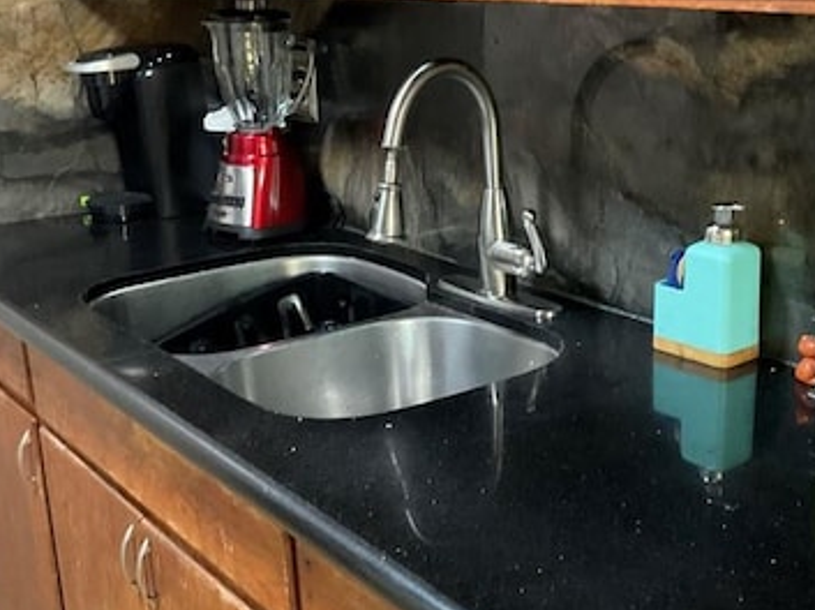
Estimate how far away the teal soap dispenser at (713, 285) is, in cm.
145.8
